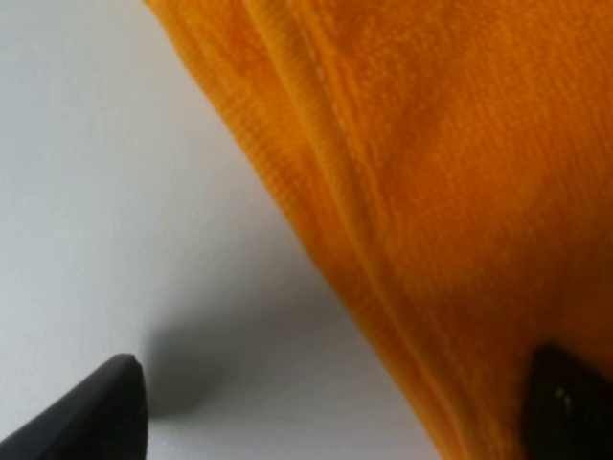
> How far is the towel at (431, 172) from me, looking through this camera?
About 105mm.
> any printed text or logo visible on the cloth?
No, none visible.
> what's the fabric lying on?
a plain pale grey-white surface
> Would you say the surface at (376, 351) lies more than 300mm from where the camera is? True or false?
False.
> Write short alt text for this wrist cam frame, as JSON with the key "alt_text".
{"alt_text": "Close-up of an orange cloth with a raised hem on a plain pale surface, with dark gripper tips at the bottom corners."}
